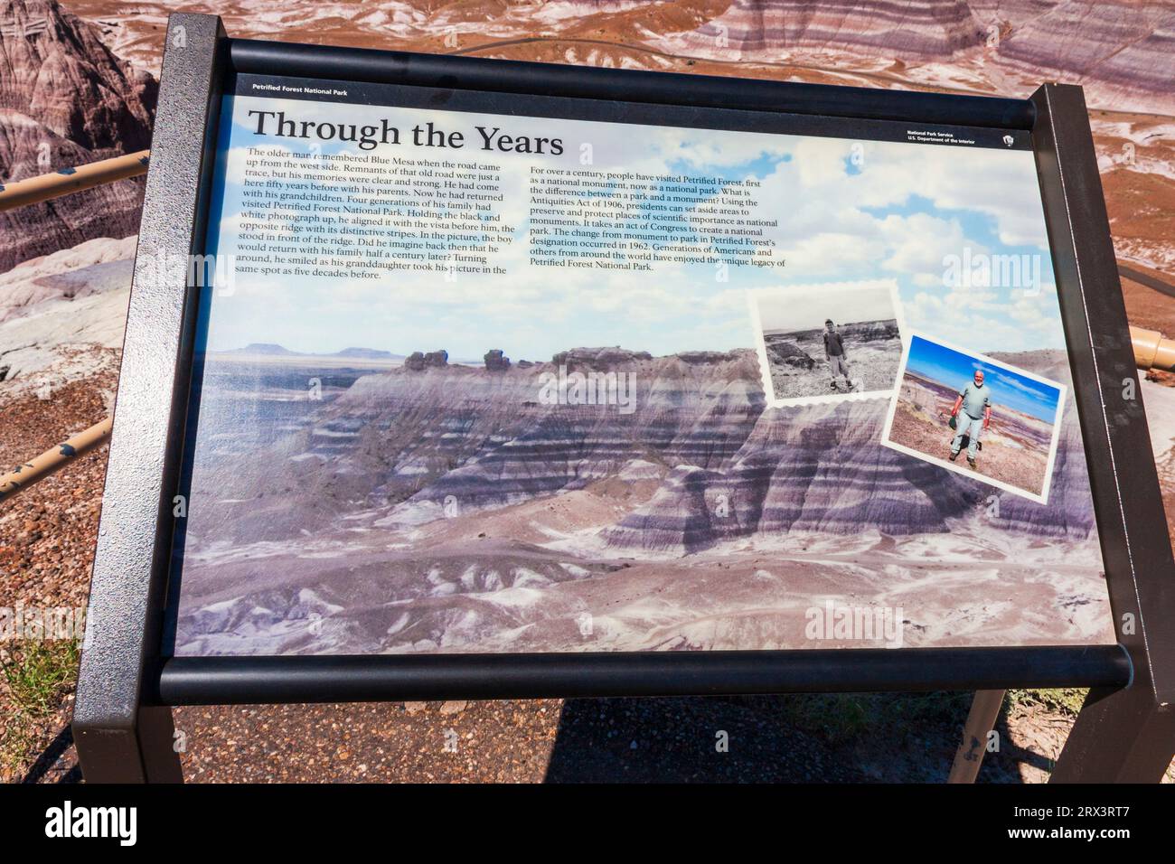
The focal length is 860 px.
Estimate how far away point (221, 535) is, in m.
0.775
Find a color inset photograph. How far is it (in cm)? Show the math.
Location: (976, 417)
Edge pixels: (901, 381), (1054, 454)
Apparent size = sqrt((1054 - 901)^2 + (454 - 381)^2) = 170 px
True size: about 17.6 cm
Distance from the camera = focal length * true size / apparent size = 860 * 17.6 / 170 = 89.0 cm
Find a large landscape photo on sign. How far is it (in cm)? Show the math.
Location: (621, 394)
Edge pixels: (198, 359), (1072, 415)
Apparent size = sqrt((1072 - 198)^2 + (415 - 359)^2) = 876 px
True size: about 86.4 cm
Distance from the camera = focal length * true size / apparent size = 860 * 86.4 / 876 = 84.8 cm
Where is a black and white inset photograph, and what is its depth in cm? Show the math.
Location: (827, 341)
Edge pixels: (758, 347), (901, 333)
Apparent size = sqrt((901 - 758)^2 + (347 - 333)^2) = 144 px
True size: about 14.9 cm
Distance from the camera = focal length * true size / apparent size = 860 * 14.9 / 144 = 89.0 cm
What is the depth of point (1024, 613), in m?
0.853
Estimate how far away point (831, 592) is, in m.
0.834
